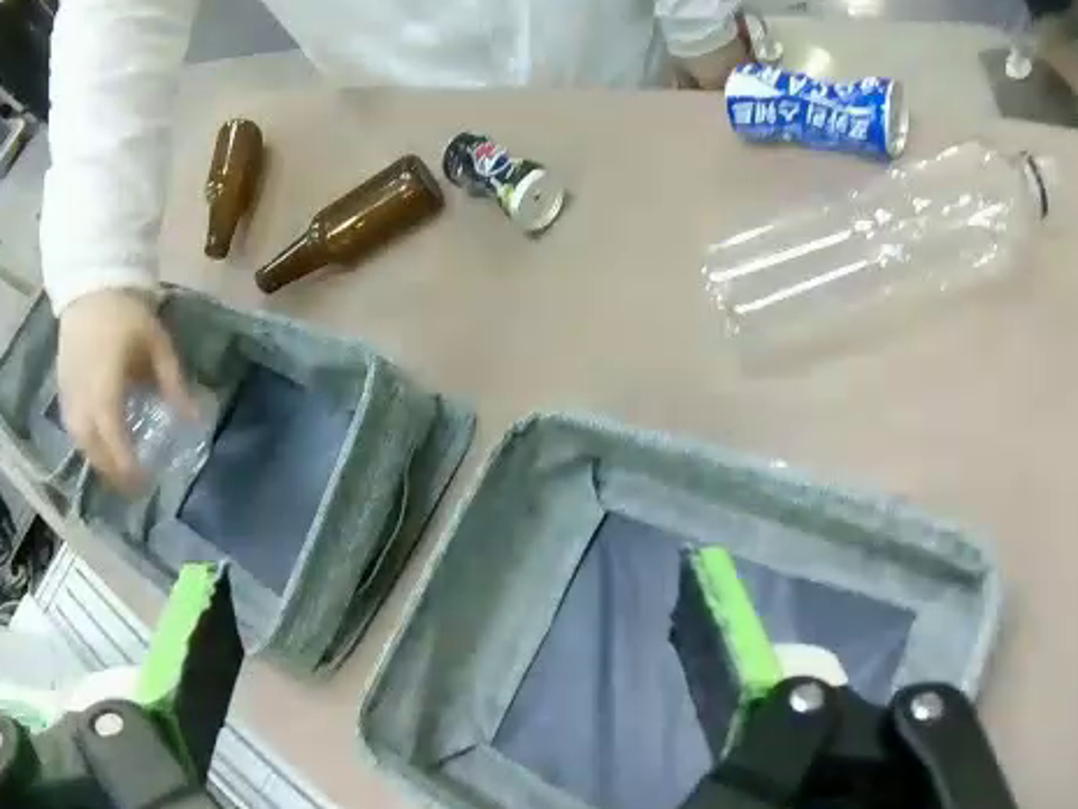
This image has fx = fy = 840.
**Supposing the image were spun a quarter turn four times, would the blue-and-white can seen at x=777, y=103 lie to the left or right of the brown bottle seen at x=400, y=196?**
Right.

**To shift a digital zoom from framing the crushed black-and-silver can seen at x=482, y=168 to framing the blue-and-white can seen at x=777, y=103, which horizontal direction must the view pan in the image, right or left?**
Right.

